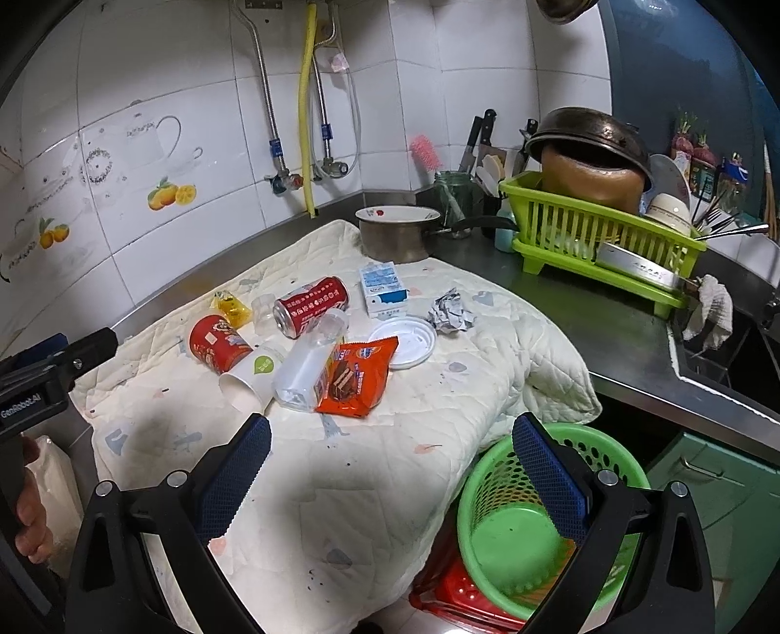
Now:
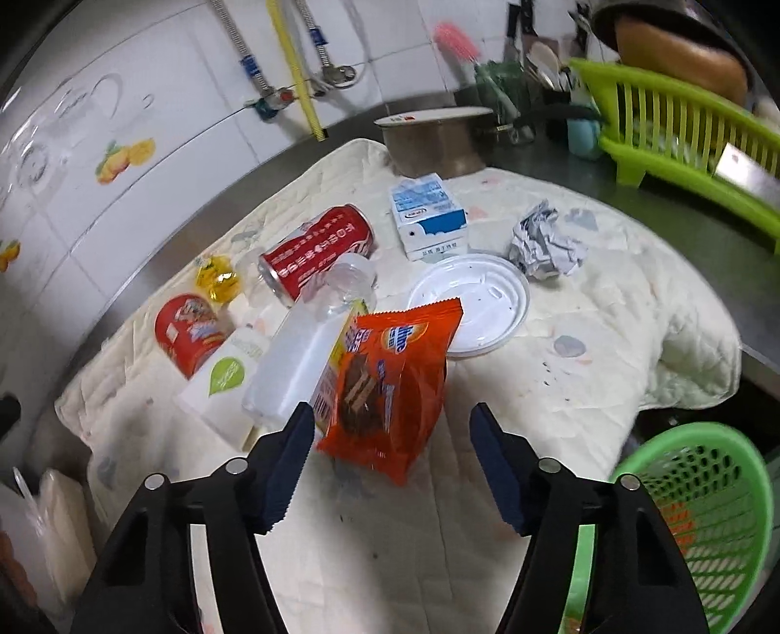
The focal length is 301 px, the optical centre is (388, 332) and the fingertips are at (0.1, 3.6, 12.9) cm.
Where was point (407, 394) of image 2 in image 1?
[369, 377]
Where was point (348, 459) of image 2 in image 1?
[334, 413]
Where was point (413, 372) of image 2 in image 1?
[373, 369]
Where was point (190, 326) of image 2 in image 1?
[227, 336]
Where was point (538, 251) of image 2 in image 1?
[443, 316]
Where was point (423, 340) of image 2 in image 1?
[378, 354]
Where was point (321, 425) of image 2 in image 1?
[318, 398]
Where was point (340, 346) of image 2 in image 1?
[330, 358]
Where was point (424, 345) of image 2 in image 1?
[378, 356]
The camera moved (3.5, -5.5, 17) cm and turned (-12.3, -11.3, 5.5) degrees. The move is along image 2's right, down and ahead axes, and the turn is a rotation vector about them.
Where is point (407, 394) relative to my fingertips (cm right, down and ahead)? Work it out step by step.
Same point in image 1: (369, 377)
Lens distortion: small
With the camera's turn undone = (369, 377) rotated by (12.3, 11.3, -5.5) degrees = (430, 311)
Parallax in y = 311 − 394 = -83 px
Pixels from centre = 311 − 332 = -21 px
Depth = (focal length × move down − pixels from centre × move ahead) / parallax = (301 × (-5.5) − (-21) × 17) / (-83) = (-1655.5 − (-357)) / (-83) = -1298.5 / (-83) = 15.6 cm
Right of the camera = (x − centre x) × depth / focal length = (407 − 388) × 15.6 / 301 = 1.0 cm
Down from the camera = (y − centre y) × depth / focal length = (394 − 332) × 15.6 / 301 = 3.2 cm
Offset = (right, down, depth) − fingertips = (1.0, 3.2, 15.6) − (0.1, 3.6, 12.9) = (0.9, -0.4, 2.7) cm
Between the fingers? no
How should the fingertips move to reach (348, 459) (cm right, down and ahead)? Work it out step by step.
Same point in image 1: (334, 413)
Lens distortion: small
With the camera's turn undone = (334, 413) rotated by (12.3, 11.3, -5.5) degrees = (399, 348)
Parallax in y = 348 − 459 = -111 px
Pixels from centre = 348 − 332 = 16 px
Depth = (focal length × move down − pixels from centre × move ahead) / parallax = (301 × (-5.5) − 16 × 17) / (-111) = (-1655.5 − 272) / (-111) = -1927.5 / (-111) = 17.4 cm
Right of the camera ≈ -2.5 cm
Down from the camera ≈ 7.9 cm
Offset = (right, down, depth) − fingertips = (-2.5, 7.9, 17.4) − (0.1, 3.6, 12.9) = (-2.6, 4.3, 4.5) cm
Between the fingers? no
